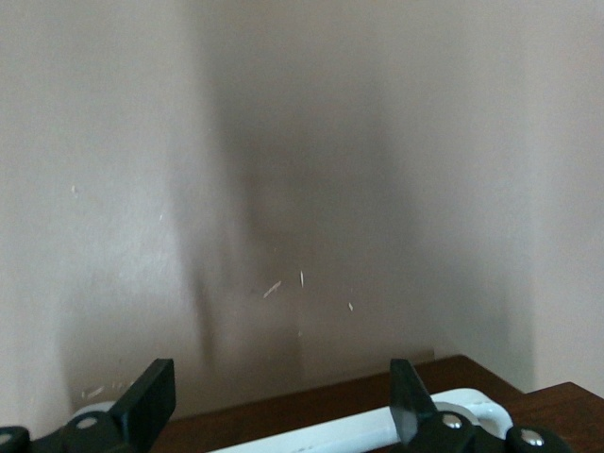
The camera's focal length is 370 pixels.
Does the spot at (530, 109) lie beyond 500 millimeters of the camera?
no
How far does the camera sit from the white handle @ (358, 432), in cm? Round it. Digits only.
19
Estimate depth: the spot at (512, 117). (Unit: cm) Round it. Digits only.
32
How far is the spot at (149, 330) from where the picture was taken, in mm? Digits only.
260
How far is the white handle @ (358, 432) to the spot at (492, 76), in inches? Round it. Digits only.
12
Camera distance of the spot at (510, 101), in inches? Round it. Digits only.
12
